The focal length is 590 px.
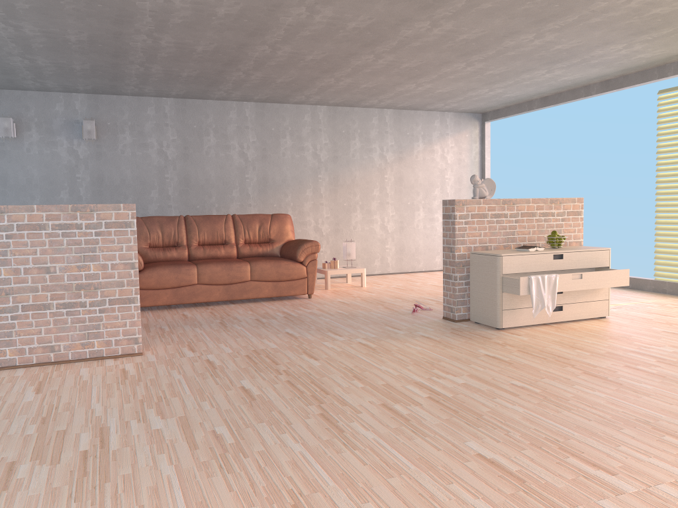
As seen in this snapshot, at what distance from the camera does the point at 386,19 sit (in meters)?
4.60

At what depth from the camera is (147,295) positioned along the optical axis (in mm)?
5921

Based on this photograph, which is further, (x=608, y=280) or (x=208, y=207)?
(x=208, y=207)

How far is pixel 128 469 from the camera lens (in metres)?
2.27

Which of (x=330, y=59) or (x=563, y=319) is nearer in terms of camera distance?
(x=563, y=319)

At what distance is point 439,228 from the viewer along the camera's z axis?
361 inches

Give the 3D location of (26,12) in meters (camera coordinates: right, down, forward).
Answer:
(-2.28, -1.76, 4.29)

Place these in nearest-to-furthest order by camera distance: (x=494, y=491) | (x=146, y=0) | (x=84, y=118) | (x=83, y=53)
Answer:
(x=494, y=491)
(x=146, y=0)
(x=83, y=53)
(x=84, y=118)

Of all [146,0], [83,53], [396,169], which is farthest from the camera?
[396,169]

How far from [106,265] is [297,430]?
206 cm

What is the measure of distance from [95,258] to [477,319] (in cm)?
302

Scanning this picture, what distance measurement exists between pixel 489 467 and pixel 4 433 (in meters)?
2.14

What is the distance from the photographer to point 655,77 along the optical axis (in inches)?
252

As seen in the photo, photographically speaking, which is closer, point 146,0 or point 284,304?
point 146,0

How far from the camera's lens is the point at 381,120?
868 cm

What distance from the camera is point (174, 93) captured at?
7.28 meters

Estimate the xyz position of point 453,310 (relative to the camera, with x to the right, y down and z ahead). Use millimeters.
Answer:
(992, 489, 5069)

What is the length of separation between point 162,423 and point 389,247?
20.9ft

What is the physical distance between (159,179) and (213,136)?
906mm

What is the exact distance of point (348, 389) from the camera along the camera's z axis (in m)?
3.22

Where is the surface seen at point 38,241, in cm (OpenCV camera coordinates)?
(-196, -8, 382)

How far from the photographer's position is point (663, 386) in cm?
316

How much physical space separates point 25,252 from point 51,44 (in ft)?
7.49
